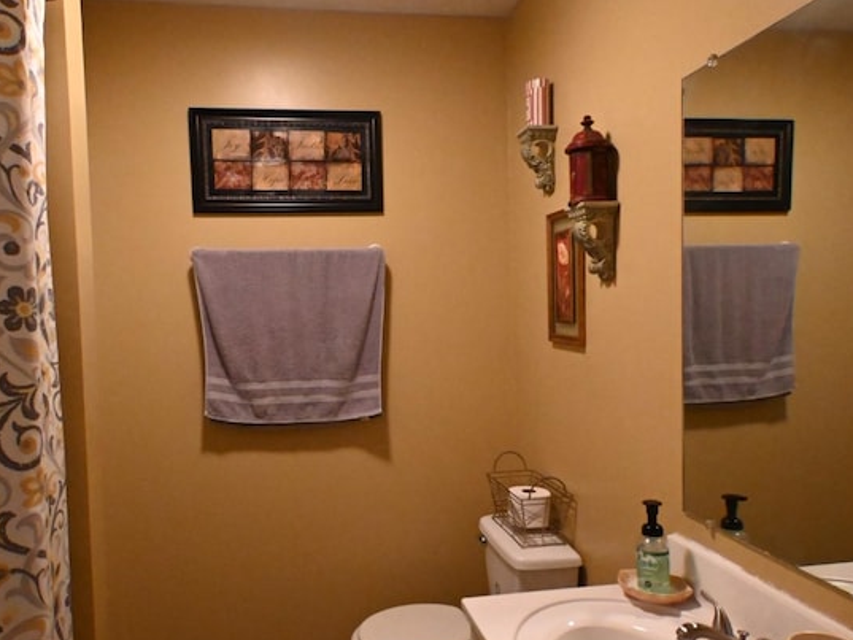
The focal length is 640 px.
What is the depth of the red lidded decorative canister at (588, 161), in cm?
162.0
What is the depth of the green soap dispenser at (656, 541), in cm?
132.2
